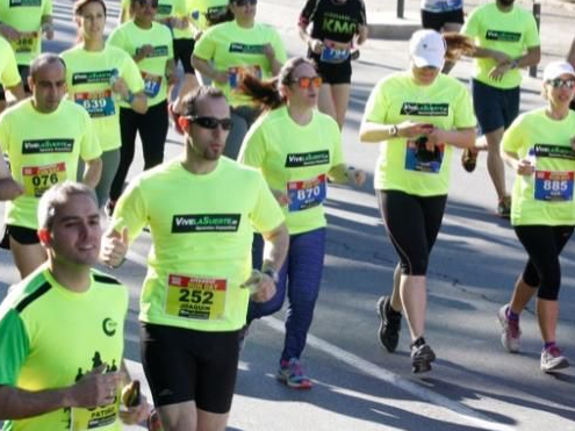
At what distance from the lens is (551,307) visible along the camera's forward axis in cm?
1053

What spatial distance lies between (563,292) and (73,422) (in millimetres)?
7005

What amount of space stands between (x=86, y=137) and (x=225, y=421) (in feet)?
9.02

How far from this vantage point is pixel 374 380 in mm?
10322

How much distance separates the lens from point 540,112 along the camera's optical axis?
10764 millimetres

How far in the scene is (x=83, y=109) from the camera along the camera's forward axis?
9.80 m

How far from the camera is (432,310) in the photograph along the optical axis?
11792 millimetres

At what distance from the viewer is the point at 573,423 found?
9.79 meters

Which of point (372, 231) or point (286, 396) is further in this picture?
point (372, 231)

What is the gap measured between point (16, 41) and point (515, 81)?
393 centimetres

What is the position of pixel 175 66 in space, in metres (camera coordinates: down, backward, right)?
(-1.08, -13.30, -0.81)

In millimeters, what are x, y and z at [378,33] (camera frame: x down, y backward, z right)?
(-2504, -25194, 1245)

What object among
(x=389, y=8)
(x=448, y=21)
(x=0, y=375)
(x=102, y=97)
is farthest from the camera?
(x=389, y=8)

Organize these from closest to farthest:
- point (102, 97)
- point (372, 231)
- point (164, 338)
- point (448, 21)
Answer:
point (164, 338)
point (102, 97)
point (372, 231)
point (448, 21)

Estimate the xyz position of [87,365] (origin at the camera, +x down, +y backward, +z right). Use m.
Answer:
(0.49, -6.05, -0.66)

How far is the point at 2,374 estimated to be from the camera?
591 cm

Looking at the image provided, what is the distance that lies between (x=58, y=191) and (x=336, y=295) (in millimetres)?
6023

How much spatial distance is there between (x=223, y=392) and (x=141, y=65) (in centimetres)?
578

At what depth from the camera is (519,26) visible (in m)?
14.5

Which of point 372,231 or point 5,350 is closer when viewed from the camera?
point 5,350

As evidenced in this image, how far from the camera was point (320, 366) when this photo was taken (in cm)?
1052

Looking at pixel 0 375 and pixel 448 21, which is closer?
pixel 0 375

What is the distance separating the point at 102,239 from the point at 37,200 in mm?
2410
